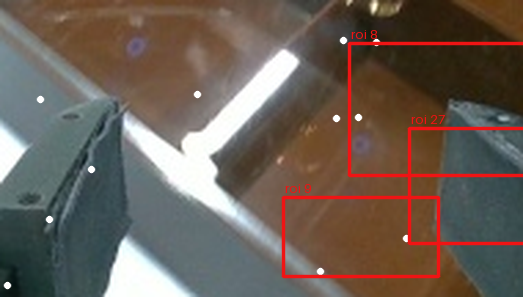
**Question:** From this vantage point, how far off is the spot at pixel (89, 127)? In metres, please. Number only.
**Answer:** 0.087

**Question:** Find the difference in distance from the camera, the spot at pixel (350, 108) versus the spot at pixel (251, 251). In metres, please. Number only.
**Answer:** 0.098

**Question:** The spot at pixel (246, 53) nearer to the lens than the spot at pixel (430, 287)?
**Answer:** no

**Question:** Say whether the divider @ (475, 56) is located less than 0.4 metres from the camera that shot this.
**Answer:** yes

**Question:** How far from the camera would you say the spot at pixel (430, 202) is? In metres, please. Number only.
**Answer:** 0.225

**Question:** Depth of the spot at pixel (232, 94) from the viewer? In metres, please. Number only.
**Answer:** 0.233

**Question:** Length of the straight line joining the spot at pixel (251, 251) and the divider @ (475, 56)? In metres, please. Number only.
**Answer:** 0.130

